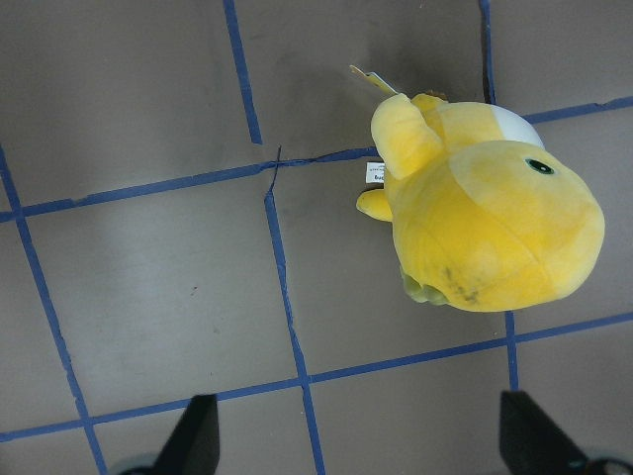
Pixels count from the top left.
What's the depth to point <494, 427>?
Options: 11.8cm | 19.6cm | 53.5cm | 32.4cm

53.5cm

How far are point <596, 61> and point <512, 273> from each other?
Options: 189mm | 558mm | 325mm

325mm

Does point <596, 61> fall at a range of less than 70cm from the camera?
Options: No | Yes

Yes

